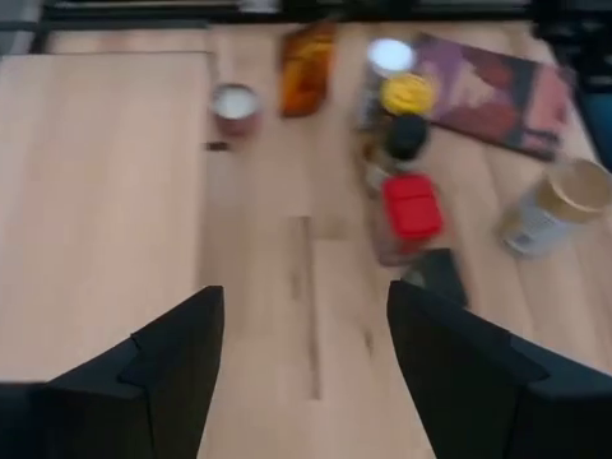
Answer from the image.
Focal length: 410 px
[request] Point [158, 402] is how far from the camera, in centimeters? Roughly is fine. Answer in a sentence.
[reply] The range from the camera to point [158, 402] is 6 cm.
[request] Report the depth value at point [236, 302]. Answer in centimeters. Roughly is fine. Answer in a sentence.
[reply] Point [236, 302] appears at a camera distance of 43 cm.
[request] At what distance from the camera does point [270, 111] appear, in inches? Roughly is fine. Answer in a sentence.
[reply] Looking through the camera, point [270, 111] is about 21 in away.
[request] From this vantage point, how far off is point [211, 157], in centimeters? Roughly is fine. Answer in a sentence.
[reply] The z-distance from the camera to point [211, 157] is 50 cm.
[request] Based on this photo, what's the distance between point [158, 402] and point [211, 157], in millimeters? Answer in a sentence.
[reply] The direct distance between point [158, 402] and point [211, 157] works out to 465 mm.
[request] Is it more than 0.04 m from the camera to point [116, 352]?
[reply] yes
